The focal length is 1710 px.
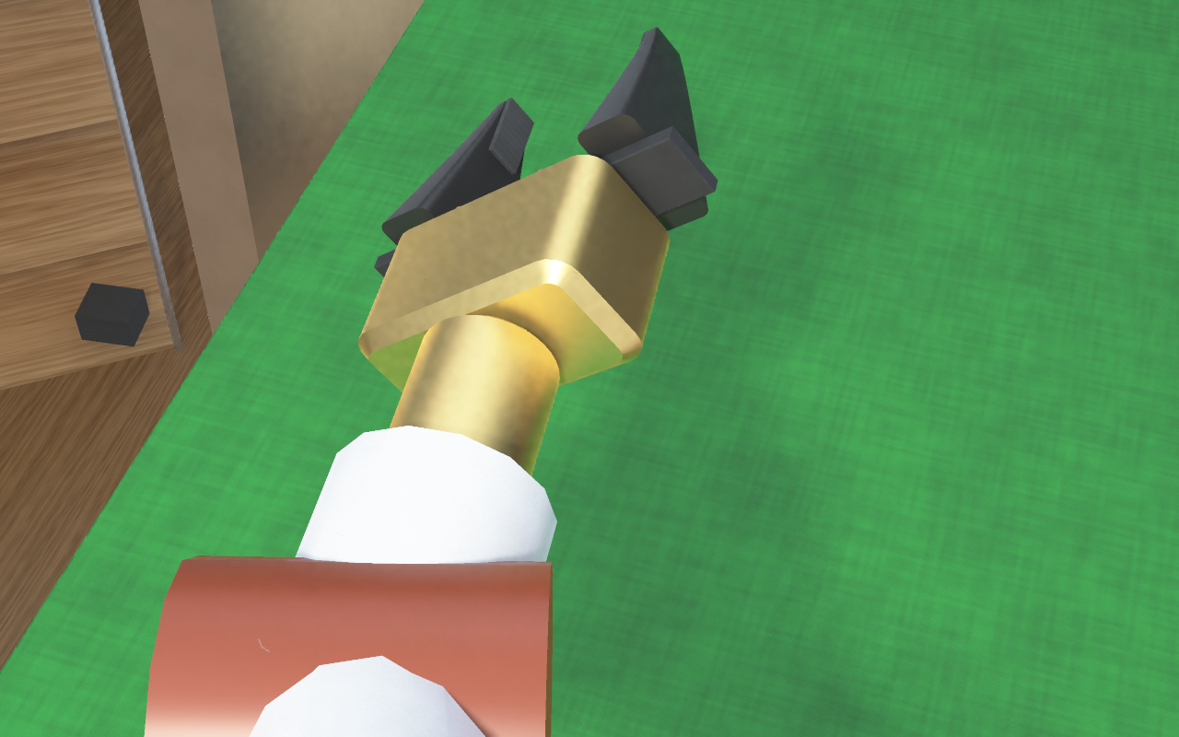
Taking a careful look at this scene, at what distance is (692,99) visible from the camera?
1077 millimetres

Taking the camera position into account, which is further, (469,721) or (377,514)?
(377,514)

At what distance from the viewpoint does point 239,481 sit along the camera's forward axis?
87.0 centimetres

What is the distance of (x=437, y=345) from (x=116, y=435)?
168.5cm

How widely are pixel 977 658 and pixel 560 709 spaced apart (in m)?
0.198

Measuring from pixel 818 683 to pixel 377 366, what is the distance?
359 millimetres

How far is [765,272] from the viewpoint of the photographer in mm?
975

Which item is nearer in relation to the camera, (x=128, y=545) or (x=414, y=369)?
(x=414, y=369)

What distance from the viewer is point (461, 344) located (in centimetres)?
47.7

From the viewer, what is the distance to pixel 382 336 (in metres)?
0.508

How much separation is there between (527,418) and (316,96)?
51.97 inches

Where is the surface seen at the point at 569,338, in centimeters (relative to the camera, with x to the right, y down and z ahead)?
(-0.6, -0.9, 48.8)

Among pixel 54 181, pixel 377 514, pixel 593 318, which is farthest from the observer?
pixel 54 181

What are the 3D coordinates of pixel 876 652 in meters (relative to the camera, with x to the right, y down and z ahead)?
(0.135, 0.134, 0.807)

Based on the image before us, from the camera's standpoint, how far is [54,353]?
2158mm

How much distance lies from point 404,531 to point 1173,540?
1.799 feet

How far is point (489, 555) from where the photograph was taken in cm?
42.8

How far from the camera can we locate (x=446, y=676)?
0.385 metres

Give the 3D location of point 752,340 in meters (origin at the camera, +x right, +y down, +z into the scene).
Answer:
(0.090, -0.015, 0.939)

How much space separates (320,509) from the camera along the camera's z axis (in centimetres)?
44.4

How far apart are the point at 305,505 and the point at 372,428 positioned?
0.191 ft

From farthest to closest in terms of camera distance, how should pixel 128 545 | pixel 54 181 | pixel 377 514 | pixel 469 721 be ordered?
pixel 54 181 → pixel 128 545 → pixel 377 514 → pixel 469 721

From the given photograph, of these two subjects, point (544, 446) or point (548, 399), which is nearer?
point (548, 399)
